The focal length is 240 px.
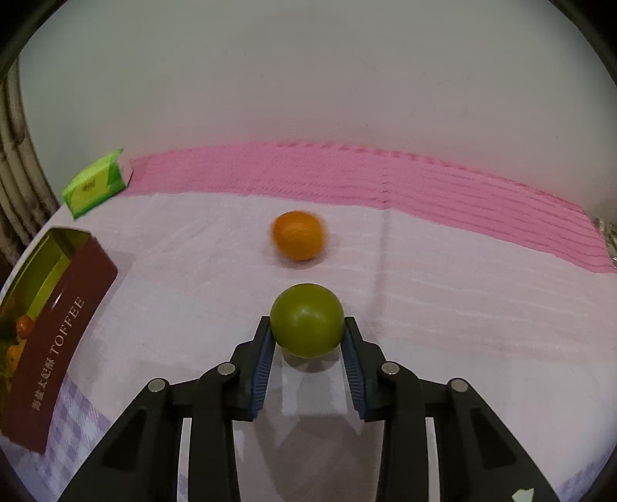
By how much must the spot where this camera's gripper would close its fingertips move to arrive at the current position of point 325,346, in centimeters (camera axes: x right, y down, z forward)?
(0.7, 0.1, -2.8)

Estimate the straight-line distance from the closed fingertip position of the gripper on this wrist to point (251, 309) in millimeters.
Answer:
45

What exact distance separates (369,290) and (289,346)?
77 mm

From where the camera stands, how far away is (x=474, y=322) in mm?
132

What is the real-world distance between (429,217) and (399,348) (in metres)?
0.140

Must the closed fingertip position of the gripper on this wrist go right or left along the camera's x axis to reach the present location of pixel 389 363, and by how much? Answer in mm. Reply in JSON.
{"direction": "right", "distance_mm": 29}

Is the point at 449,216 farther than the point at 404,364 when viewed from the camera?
Yes

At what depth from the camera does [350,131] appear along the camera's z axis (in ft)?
0.988

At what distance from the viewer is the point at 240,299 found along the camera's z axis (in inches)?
6.21

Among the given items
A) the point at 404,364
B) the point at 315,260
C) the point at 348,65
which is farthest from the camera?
the point at 348,65

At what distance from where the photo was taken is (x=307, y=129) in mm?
313

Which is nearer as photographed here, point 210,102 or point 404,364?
point 404,364

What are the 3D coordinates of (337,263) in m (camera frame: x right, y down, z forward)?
(0.022, 0.001, 0.175)

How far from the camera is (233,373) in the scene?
72 millimetres

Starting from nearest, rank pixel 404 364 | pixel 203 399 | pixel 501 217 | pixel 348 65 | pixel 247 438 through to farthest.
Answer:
1. pixel 203 399
2. pixel 247 438
3. pixel 404 364
4. pixel 501 217
5. pixel 348 65

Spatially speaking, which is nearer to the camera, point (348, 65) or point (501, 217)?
point (501, 217)

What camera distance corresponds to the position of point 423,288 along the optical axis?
154 millimetres

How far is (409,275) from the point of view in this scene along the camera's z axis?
6.41 inches

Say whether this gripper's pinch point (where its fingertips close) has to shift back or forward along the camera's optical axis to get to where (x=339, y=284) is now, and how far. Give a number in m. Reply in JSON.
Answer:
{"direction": "forward", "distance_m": 0.032}

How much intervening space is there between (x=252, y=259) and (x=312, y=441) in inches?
5.31

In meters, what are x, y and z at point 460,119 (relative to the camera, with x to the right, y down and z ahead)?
(0.212, -0.198, 0.235)

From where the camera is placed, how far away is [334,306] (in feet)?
0.346

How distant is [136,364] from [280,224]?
0.145 meters

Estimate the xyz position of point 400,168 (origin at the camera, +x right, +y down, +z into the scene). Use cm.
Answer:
(11.8, -12.0, 27.1)

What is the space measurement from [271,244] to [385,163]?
7.71 inches

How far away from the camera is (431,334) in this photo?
13.0 cm

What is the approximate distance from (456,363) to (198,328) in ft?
0.547
